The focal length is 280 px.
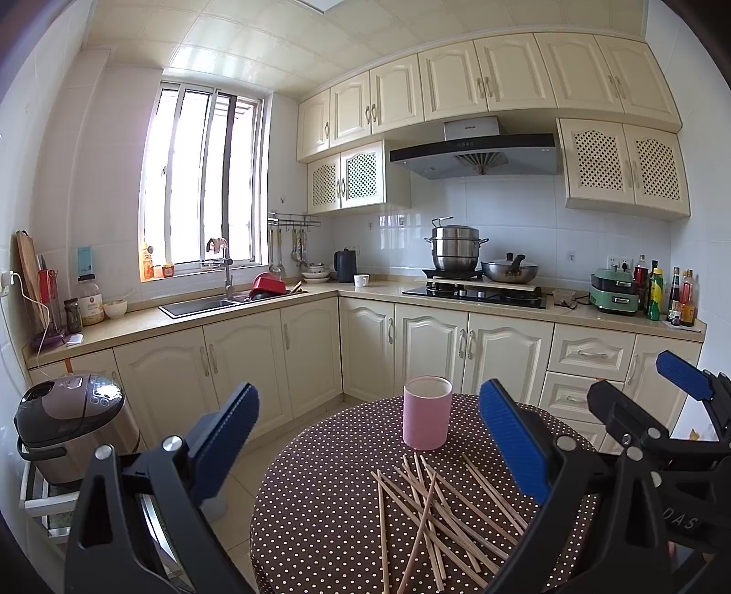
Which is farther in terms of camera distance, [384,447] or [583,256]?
[583,256]

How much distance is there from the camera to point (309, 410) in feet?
5.222

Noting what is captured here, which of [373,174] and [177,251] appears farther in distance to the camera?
[373,174]

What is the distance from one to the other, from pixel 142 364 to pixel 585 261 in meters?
2.230

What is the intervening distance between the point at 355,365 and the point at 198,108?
2081 millimetres

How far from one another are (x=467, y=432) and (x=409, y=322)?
0.979 m

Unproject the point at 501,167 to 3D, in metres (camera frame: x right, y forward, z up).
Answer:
(0.766, 1.348, 0.800)

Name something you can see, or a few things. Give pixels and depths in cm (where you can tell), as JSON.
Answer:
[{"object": "pink cylindrical holder", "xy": [427, 411], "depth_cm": 40.9}, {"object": "rice cooker", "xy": [68, 420]}, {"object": "brown polka-dot cloth", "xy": [319, 502], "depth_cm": 31.4}, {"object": "sink", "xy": [200, 303]}]

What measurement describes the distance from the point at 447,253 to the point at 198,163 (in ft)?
5.494

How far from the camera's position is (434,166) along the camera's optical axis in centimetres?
145.3

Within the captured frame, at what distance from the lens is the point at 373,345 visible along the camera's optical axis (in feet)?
5.256

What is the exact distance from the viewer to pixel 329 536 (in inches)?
10.13

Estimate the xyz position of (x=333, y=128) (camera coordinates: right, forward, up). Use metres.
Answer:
(-0.244, 1.686, 1.249)

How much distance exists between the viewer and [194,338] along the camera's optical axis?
100.6cm

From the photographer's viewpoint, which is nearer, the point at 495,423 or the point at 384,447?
the point at 495,423

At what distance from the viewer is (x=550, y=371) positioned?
101.4cm

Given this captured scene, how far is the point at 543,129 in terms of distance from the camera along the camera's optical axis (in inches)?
42.94

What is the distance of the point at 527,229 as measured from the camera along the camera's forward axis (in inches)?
57.35
